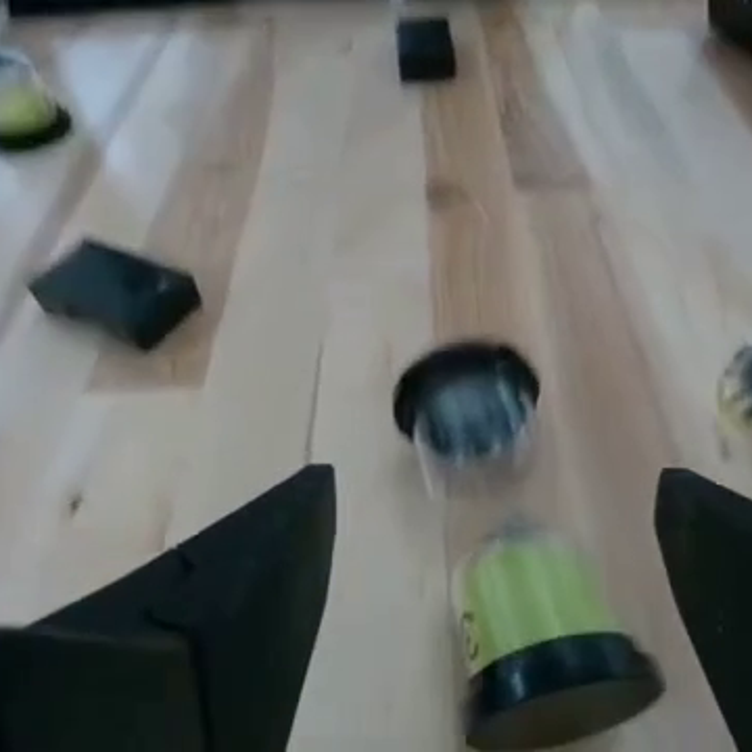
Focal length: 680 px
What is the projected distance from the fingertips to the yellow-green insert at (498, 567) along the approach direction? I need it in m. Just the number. 0.04
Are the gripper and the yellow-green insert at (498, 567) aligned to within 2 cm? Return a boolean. false
